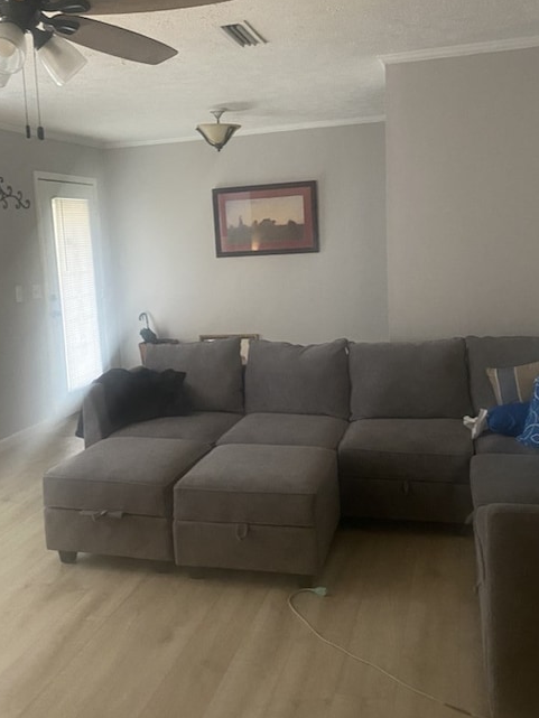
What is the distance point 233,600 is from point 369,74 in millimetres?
3157

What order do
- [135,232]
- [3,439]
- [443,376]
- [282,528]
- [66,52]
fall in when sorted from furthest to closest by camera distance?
[135,232] → [3,439] → [443,376] → [282,528] → [66,52]

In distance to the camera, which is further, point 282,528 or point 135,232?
point 135,232

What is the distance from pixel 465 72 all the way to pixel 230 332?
3222mm

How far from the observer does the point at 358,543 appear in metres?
3.35

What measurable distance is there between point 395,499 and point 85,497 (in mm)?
1414

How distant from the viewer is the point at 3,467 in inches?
183

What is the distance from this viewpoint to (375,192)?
5.95m

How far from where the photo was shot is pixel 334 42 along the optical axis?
350 centimetres

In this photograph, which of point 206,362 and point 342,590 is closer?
point 342,590

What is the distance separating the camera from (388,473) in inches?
132

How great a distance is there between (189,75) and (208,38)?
0.77m

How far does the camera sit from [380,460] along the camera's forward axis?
3.36 metres

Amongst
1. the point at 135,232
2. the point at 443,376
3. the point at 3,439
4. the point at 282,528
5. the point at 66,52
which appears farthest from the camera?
the point at 135,232

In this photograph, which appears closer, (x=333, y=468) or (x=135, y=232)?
(x=333, y=468)

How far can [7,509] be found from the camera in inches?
155

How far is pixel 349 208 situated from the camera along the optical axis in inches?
237

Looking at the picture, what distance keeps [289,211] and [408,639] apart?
4.22m

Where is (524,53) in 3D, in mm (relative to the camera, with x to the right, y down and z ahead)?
(1368, -1639, 3744)

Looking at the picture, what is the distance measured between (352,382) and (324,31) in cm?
180

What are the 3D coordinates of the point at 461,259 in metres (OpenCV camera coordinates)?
(1.09, -0.57, 4.04)

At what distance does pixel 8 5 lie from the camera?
6.23 ft

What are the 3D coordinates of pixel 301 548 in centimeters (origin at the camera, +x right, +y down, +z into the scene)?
(13, 76, 290)
